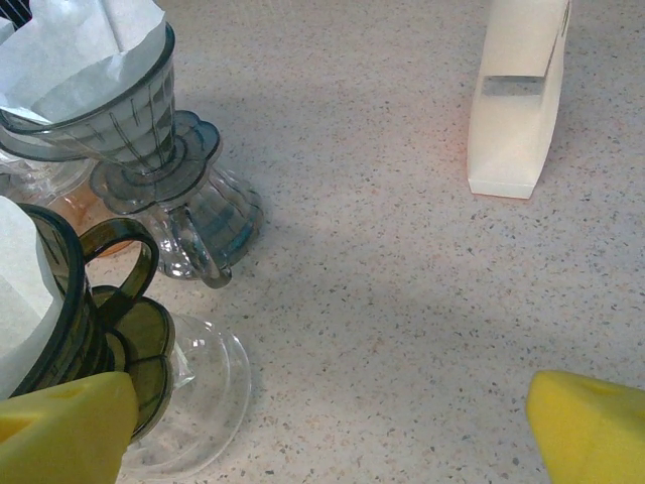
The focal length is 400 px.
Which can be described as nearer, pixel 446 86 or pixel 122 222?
pixel 122 222

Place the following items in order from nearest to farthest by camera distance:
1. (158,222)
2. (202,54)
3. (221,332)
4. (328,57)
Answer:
(158,222) → (221,332) → (328,57) → (202,54)

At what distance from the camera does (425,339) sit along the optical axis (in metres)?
0.28

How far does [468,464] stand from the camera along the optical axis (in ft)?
0.76

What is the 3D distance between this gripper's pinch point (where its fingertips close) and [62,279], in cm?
10.7

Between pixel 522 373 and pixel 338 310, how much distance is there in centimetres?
13.1

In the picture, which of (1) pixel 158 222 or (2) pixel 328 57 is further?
(2) pixel 328 57

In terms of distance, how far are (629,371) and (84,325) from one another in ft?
0.97

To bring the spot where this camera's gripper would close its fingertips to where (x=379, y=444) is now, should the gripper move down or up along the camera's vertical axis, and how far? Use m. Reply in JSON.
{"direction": "down", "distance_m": 0.089}

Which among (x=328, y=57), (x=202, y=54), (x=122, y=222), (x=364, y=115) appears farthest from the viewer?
(x=202, y=54)

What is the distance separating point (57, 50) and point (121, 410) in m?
0.24

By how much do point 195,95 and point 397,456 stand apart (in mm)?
449

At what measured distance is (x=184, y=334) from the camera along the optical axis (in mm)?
312

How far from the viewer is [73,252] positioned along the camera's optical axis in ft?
0.47

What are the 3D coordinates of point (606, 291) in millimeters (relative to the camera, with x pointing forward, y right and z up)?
(268, 194, -31)

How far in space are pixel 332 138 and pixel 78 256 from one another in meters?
0.30

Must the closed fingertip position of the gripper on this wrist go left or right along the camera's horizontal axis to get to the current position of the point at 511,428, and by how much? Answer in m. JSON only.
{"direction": "right", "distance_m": 0.112}

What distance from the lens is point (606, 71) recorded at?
376mm

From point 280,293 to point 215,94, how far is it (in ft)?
0.96

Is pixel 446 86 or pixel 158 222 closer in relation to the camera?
pixel 158 222

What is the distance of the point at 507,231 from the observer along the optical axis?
1.006ft

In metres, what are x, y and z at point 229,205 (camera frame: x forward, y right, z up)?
(0.305, -0.073, 0.032)

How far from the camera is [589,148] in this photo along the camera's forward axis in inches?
13.10

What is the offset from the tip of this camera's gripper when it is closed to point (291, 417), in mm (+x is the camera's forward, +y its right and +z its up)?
(171, -23, -81)

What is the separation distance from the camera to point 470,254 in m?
0.30

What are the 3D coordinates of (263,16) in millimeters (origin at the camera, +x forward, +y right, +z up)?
(556, -86, 326)

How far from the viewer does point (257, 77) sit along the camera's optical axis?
0.48 meters
